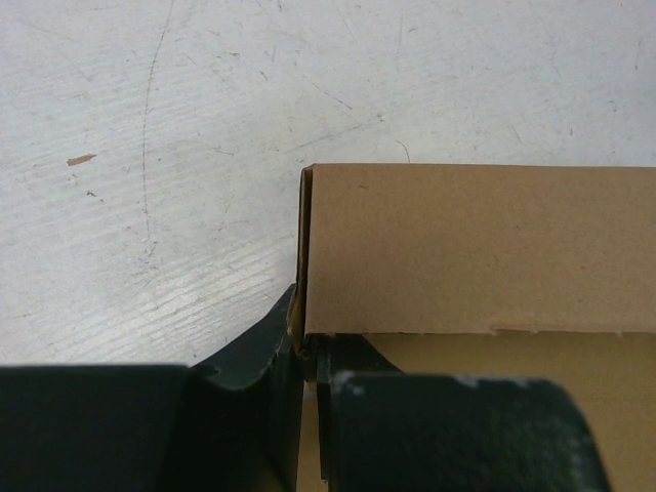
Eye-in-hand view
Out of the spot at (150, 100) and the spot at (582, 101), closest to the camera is the spot at (150, 100).
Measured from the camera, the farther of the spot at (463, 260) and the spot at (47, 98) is the spot at (47, 98).
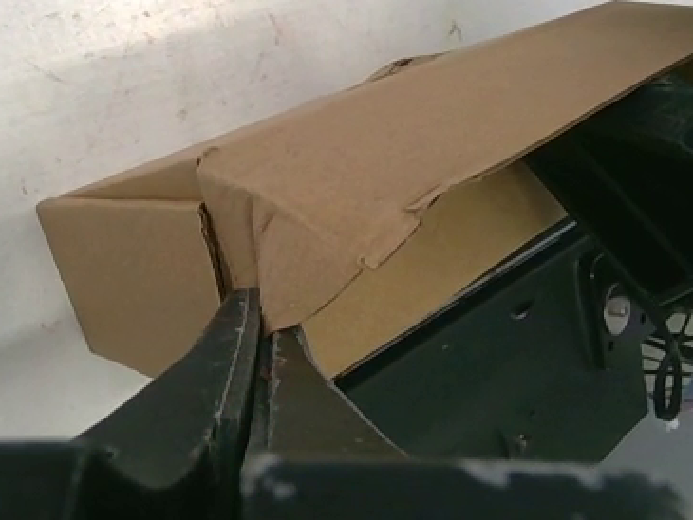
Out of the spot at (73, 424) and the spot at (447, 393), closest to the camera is the spot at (73, 424).
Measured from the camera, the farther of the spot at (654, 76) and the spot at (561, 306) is the spot at (561, 306).
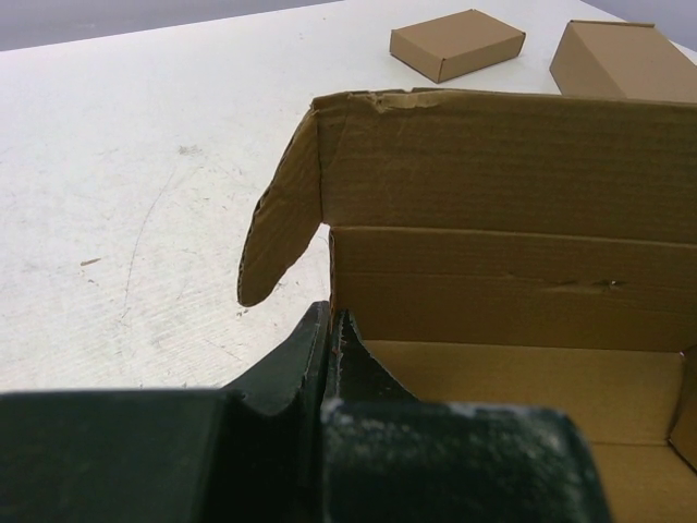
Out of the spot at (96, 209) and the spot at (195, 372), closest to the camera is the spot at (195, 372).
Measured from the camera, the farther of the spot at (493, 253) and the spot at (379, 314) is the spot at (379, 314).
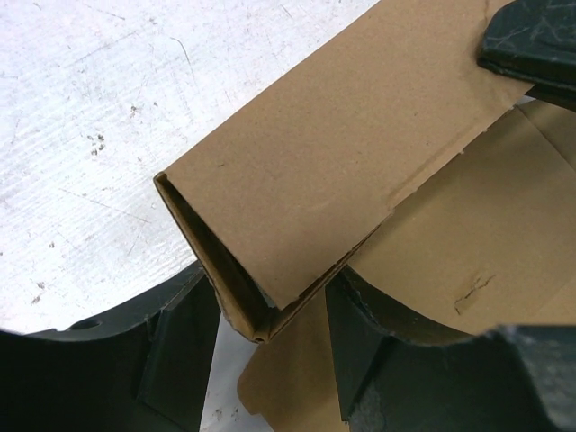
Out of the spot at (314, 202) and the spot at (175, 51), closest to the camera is the spot at (314, 202).
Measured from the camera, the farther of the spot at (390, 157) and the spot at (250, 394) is the spot at (250, 394).
